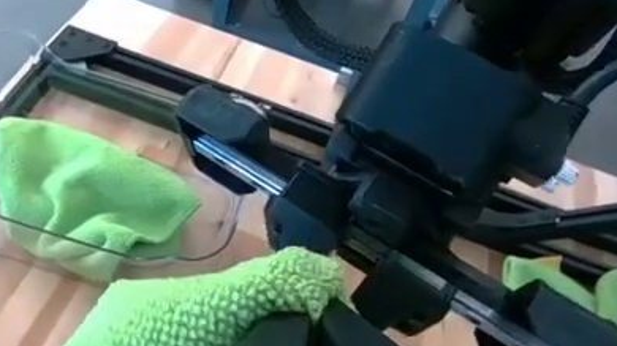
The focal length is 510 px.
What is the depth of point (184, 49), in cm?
61.6
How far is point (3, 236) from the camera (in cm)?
45.1
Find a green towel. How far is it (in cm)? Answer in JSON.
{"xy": [79, 190], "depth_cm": 40.8}
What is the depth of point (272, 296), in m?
0.094
